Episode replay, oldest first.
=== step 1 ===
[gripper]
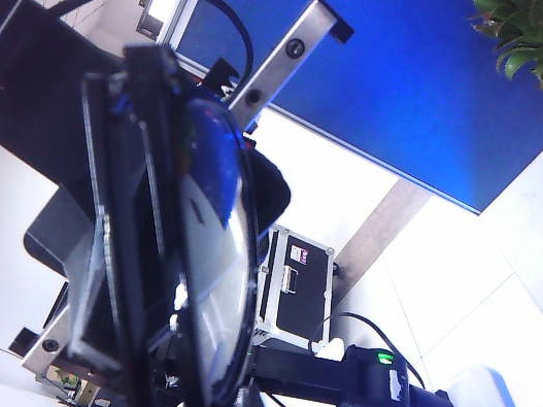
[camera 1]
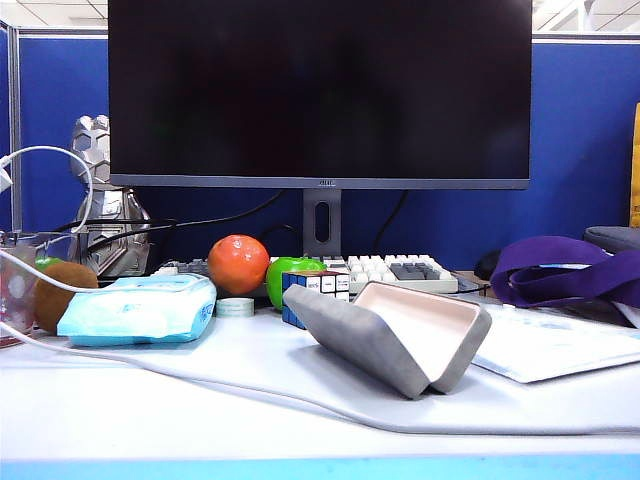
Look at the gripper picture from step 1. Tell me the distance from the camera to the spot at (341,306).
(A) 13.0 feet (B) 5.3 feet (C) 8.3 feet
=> C
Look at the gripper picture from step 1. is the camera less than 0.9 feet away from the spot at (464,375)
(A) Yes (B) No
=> B
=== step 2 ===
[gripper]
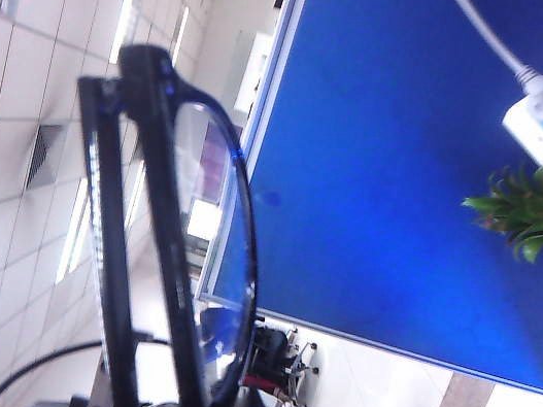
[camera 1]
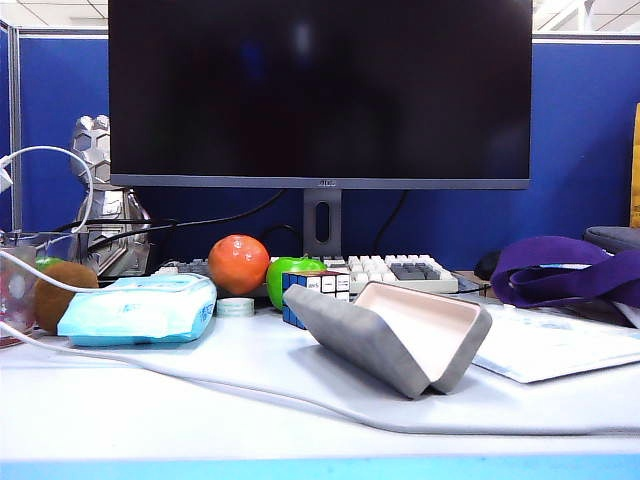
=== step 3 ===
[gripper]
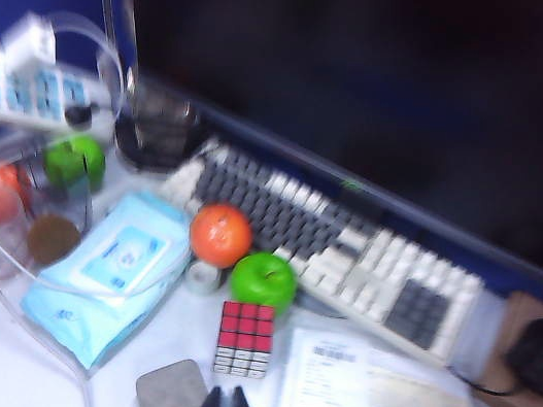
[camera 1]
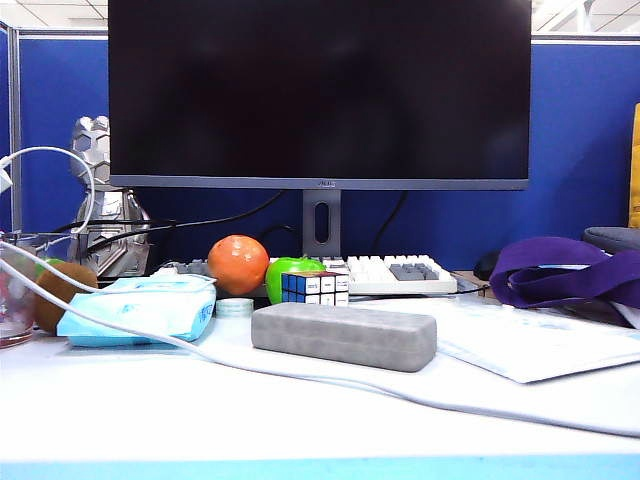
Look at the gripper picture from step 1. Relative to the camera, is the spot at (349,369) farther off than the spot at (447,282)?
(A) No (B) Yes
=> A
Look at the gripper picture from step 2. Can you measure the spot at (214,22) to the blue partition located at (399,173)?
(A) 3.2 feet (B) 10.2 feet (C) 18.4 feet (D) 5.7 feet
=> C
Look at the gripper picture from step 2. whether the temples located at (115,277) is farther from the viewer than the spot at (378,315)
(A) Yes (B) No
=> B
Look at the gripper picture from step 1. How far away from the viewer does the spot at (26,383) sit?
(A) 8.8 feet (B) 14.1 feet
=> A
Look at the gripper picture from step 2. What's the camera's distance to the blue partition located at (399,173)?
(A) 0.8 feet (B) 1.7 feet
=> B
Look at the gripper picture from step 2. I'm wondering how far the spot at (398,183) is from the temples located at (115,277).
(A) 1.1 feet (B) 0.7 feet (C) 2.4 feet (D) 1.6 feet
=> D
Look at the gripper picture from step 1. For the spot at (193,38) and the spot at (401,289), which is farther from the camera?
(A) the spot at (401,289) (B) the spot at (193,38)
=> A
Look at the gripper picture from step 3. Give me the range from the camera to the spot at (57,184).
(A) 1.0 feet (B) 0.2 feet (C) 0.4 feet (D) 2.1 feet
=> D
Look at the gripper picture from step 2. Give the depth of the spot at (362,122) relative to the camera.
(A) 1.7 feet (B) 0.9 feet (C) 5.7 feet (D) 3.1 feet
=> A
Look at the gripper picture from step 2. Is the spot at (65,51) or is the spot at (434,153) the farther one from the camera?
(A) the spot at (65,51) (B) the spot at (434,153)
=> A
